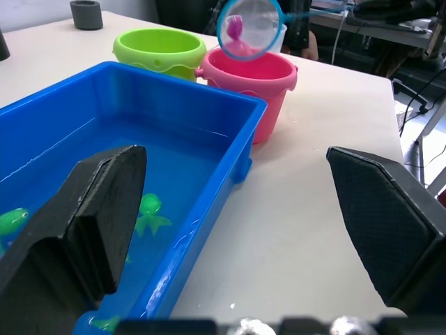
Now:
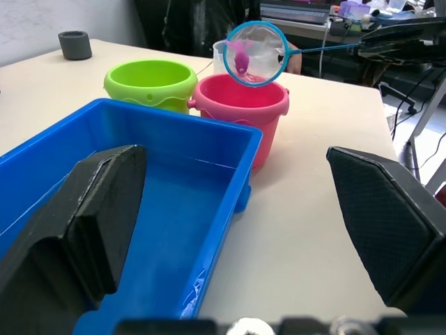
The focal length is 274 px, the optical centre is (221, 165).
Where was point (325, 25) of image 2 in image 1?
[342, 13]
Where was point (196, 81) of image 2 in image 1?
[205, 51]
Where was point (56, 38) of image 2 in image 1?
[68, 6]
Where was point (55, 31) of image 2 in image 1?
[67, 0]
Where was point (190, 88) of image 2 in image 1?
[199, 57]
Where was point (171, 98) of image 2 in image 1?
[179, 65]
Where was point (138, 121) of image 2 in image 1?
[144, 86]
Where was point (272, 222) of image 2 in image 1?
[270, 195]
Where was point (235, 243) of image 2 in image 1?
[232, 212]
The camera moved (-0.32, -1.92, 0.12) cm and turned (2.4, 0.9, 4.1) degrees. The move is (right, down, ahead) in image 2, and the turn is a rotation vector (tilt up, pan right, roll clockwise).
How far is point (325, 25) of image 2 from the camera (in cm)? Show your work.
Match in image 1: (342, 13)
Lens distortion: small
With the camera's turn undone = (342, 13) rotated by (-2.4, -0.9, -4.1) degrees = (324, 21)
Parallax in y = 21 - 25 = -4 px, too small to triangulate
Estimated depth: about 100.0 cm
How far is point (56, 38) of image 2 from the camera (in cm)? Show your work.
Match in image 1: (68, 6)
Lens distortion: small
With the camera's turn undone = (68, 6) rotated by (-2.4, -0.9, -4.1) degrees = (55, 31)
Parallax in y = 31 - 38 = -7 px, too small to triangulate
Estimated depth: about 76.6 cm
